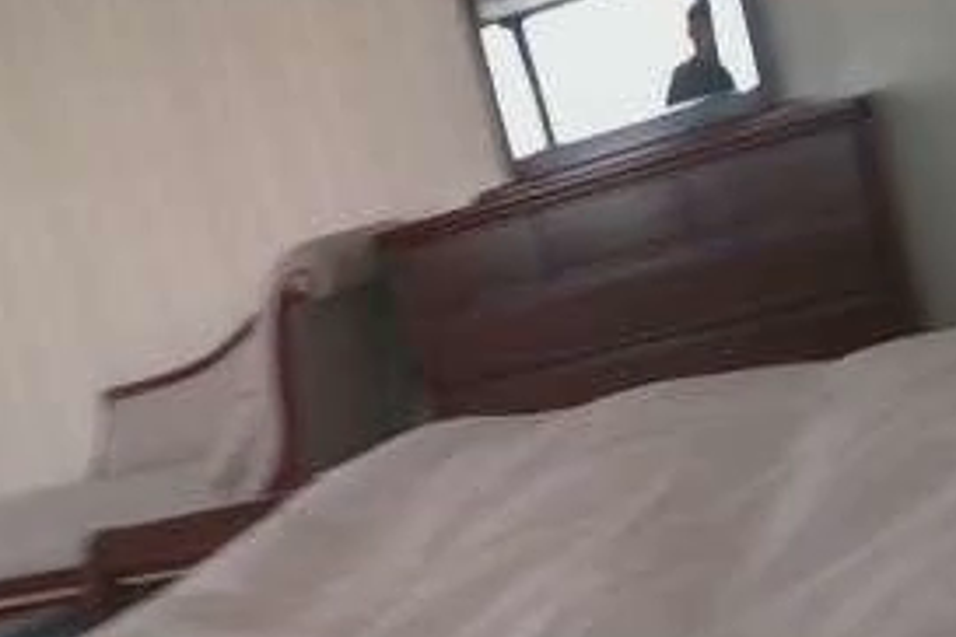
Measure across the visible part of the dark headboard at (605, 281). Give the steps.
True size ≈ 113.8 cm
Edges: (405, 332), (895, 209)
Size in pixels = √((895 − 405)² + (332 − 209)²) = 505 px
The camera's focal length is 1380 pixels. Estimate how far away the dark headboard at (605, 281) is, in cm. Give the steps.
Depth = focal length × true size ÷ size in pixels = 1380 × 113.8 ÷ 505 = 311.0 cm
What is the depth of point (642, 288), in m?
3.086
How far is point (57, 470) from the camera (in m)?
4.379
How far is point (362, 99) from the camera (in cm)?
371.3
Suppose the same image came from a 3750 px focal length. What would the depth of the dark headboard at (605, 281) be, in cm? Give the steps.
Depth = focal length × true size ÷ size in pixels = 3750 × 113.8 ÷ 505 = 845.0 cm
